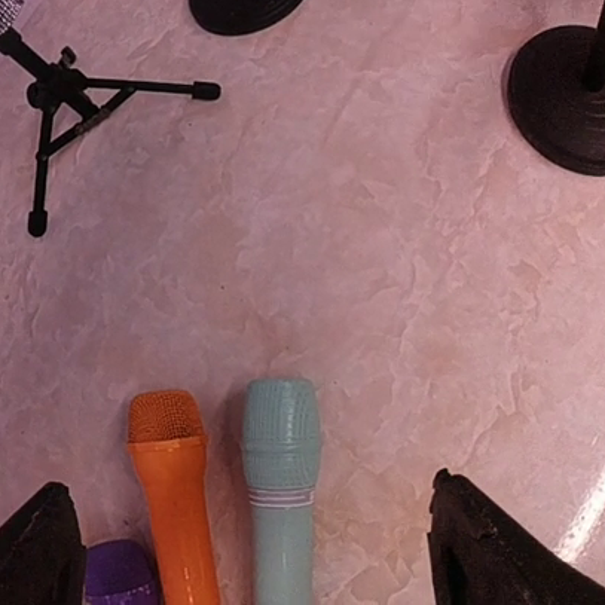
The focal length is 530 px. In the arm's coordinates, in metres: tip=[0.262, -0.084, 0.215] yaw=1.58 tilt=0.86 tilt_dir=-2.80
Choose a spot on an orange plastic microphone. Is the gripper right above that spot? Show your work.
Orange plastic microphone: at (165, 427)
Where the gripper would land: (384, 452)
Offset right in the image ≈ -0.116 m
Offset up in the image ≈ 0.018 m
Image right, in the arm's axes = (cos(yaw), sin(yaw)) = (cos(1.58), sin(1.58)) = (-0.009, 1.000)
Image up, in the arm's axes = (-sin(yaw), cos(yaw)) = (-1.000, -0.009)
Move = offset right × image right + offset up × image up = -0.116 × (-0.009, 1.000) + 0.018 × (-1.000, -0.009) = (-0.017, -0.116) m
Goal = tip + move = (0.262, -0.084) + (-0.017, -0.116) = (0.245, -0.200) m
Distance to move = √((-0.017)² + (-0.116)²) = 0.117 m
Lined up (within 0.02 m)? 0.117 ≥ 0.02, so no
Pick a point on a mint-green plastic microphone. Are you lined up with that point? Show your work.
Mint-green plastic microphone: at (281, 445)
Where the gripper would land: (384, 452)
Offset right in the image ≈ -0.048 m
Offset up in the image ≈ 0.008 m
Image right, in the arm's axes = (cos(yaw), sin(yaw)) = (cos(1.58), sin(1.58)) = (-0.009, 1.000)
Image up, in the arm's axes = (-sin(yaw), cos(yaw)) = (-1.000, -0.009)
Move = offset right × image right + offset up × image up = -0.048 × (-0.009, 1.000) + 0.008 × (-1.000, -0.009) = (-0.008, -0.048) m
Goal = tip + move = (0.262, -0.084) + (-0.008, -0.048) = (0.254, -0.132) m
Distance to move = √((-0.008)² + (-0.048)²) = 0.049 m
Lined up (within 0.02 m)? 0.049 ≥ 0.02, so no
